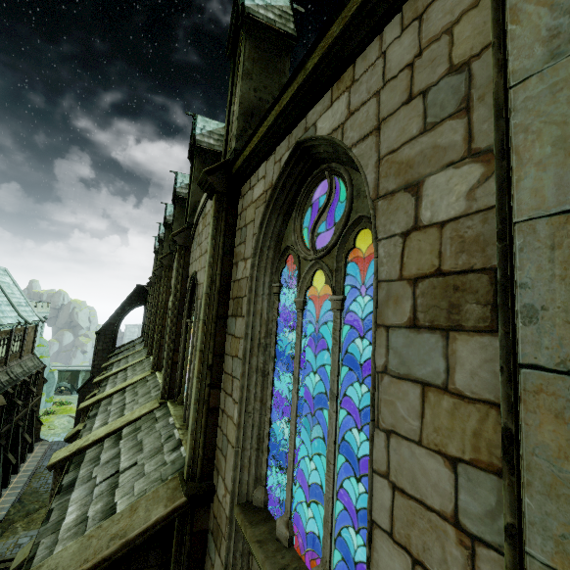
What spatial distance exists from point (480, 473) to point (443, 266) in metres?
1.18

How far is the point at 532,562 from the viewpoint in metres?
1.09

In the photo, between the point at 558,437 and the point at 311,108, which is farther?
the point at 311,108

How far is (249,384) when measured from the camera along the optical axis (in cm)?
533

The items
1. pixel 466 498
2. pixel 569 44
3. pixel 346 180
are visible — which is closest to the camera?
pixel 569 44

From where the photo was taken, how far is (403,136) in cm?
252

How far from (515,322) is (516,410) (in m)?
0.36

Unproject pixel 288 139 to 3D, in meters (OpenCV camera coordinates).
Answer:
(0.05, -2.19, 4.64)

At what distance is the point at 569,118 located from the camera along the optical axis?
1.11 m

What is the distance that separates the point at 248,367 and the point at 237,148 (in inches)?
171

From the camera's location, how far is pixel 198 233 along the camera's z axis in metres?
11.1

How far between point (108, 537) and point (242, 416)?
3097mm

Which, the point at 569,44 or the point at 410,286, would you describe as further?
the point at 410,286

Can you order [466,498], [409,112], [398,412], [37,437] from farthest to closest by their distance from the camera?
1. [37,437]
2. [409,112]
3. [398,412]
4. [466,498]

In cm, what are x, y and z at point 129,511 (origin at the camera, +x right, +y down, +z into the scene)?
(-286, 416, 582)

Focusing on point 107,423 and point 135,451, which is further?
point 107,423

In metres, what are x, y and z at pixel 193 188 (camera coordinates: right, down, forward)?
(-3.55, -3.74, 11.92)

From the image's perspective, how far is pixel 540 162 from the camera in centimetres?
118

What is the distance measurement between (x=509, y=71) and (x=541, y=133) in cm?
35

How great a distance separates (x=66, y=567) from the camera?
199 inches

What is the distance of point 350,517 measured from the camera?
2974cm

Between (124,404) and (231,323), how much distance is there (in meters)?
9.85

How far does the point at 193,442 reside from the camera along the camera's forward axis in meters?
6.07
